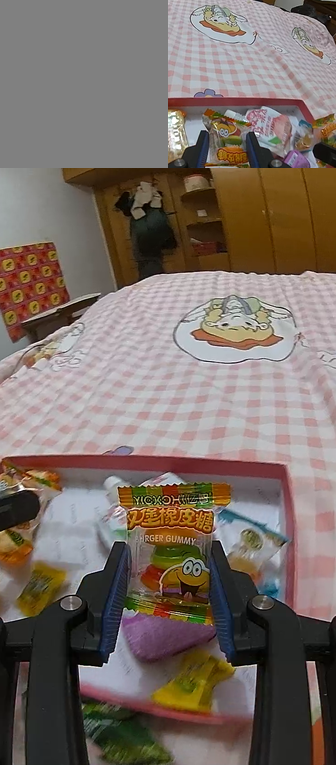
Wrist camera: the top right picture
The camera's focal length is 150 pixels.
### distance camera point (213,58)
(Unit: mm)
351 mm

### Please determine how far apart the long golden bar at pixel (170,135) and point (306,107) are. (Unit: mm)
228 mm

### Let me know the depth of point (211,80). (Unit: mm)
277 mm

